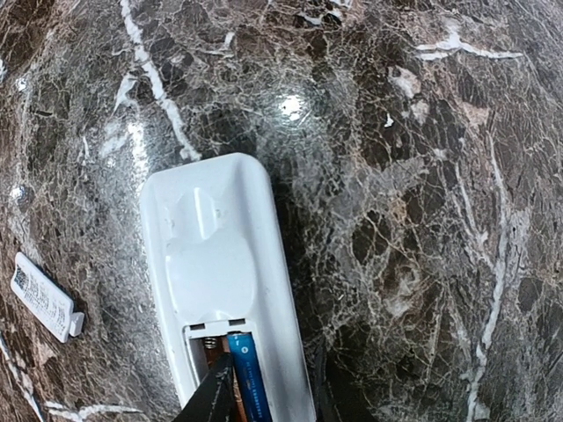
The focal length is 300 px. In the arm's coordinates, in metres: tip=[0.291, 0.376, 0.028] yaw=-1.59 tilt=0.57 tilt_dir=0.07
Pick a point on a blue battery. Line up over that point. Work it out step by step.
Blue battery: pixel (241, 343)
Spot straight below the gripper: (274, 364)
Error right in the image ~ -0.009 m
Error up in the image ~ 0.010 m
Image right, in the arm's axes = (cos(yaw), sin(yaw)) = (cos(-1.59), sin(-1.59)) = (-0.019, -1.000)
Image up, in the arm's axes = (-sin(yaw), cos(yaw)) = (1.000, -0.019)
Move = error right * image right + error up * image up = -0.009 * (-0.019, -1.000) + 0.010 * (1.000, -0.019) = (0.010, 0.009) m
Target = tip + move = (0.291, 0.376) + (0.010, 0.009) = (0.301, 0.385) m
Length of the move = sqrt(0.010**2 + 0.009**2) = 0.013 m
Lined up before the move (within 0.02 m)? 0.013 < 0.02, so yes
